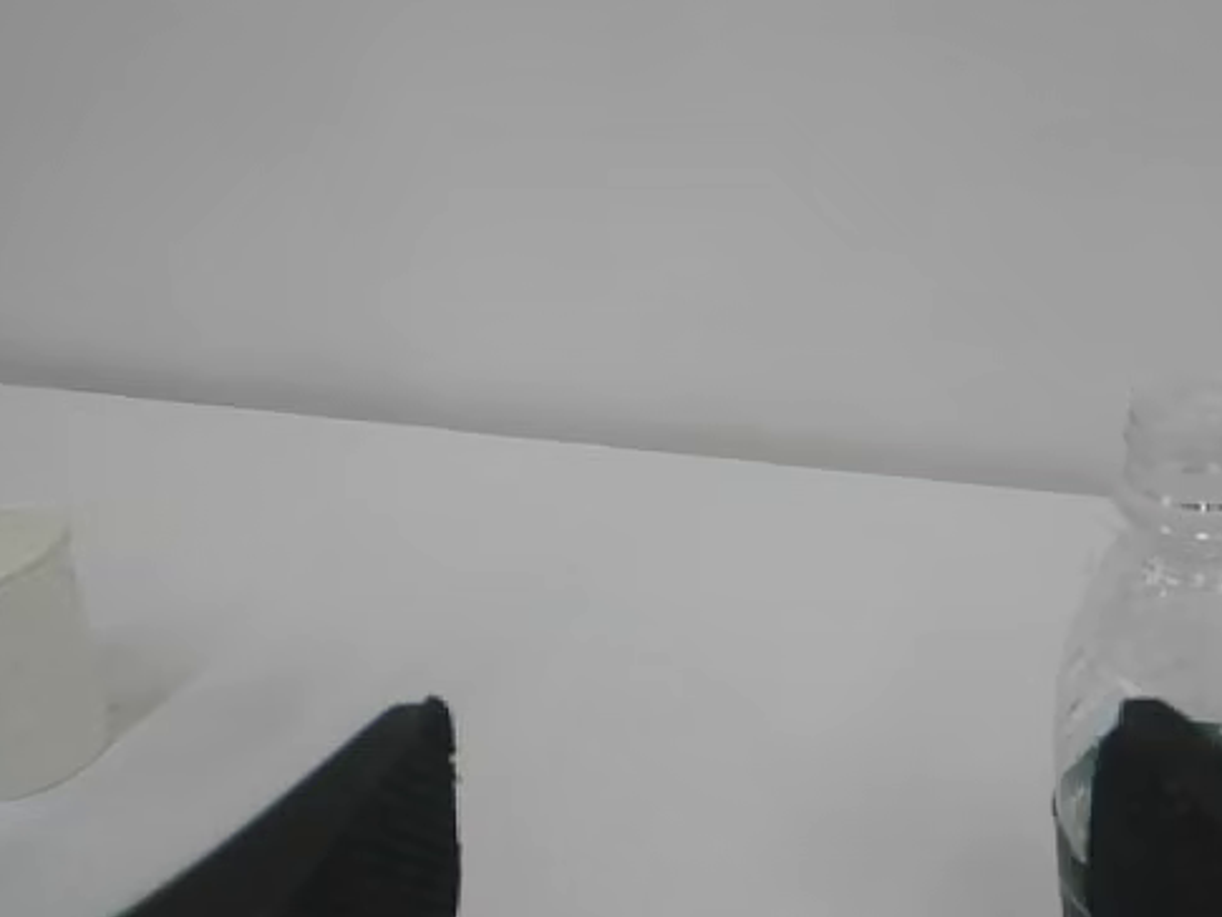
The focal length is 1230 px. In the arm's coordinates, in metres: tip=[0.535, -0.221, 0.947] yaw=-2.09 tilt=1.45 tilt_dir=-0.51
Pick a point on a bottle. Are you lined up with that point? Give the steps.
Bottle: at (1205, 615)
Going straight down, the gripper lands: below the picture
Offset right in the picture ≈ 0.080 m
Offset up in the picture ≈ 0.092 m
Picture right, in the arm's axes = (cos(yaw), sin(yaw)) = (cos(-2.09), sin(-2.09)) = (-0.496, -0.868)
Picture up, in the arm's axes = (-sin(yaw), cos(yaw)) = (0.868, -0.496)
Move = offset right × picture right + offset up × picture up = 0.080 × (-0.496, -0.868) + 0.092 × (0.868, -0.496) = (0.040, -0.115) m
Target = tip + move = (0.535, -0.221) + (0.040, -0.115) = (0.575, -0.336) m
Length of the move = √(0.040² + (-0.115)²) = 0.122 m
Lined up (within 0.02 m)? 0.122 ≥ 0.02, so no
